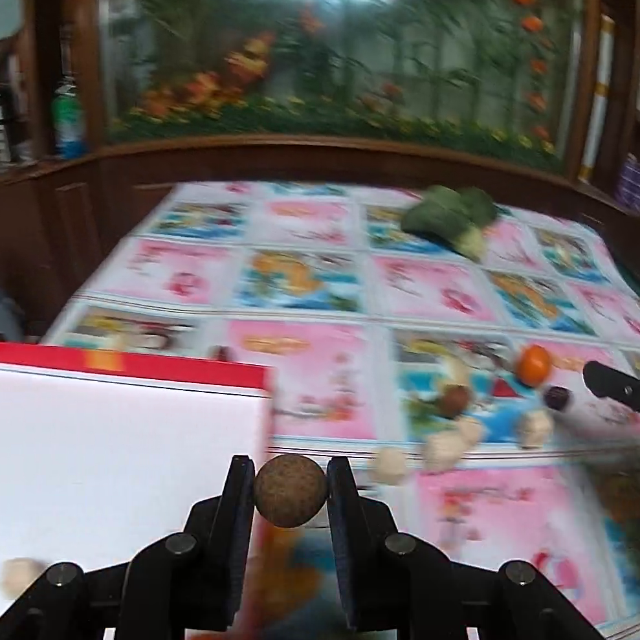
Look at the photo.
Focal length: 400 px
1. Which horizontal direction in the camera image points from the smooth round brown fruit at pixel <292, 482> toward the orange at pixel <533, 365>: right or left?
right
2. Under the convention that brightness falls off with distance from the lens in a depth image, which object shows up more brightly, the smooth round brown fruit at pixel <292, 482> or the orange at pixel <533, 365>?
the smooth round brown fruit
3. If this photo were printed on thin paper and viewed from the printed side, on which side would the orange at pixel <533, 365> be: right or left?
right
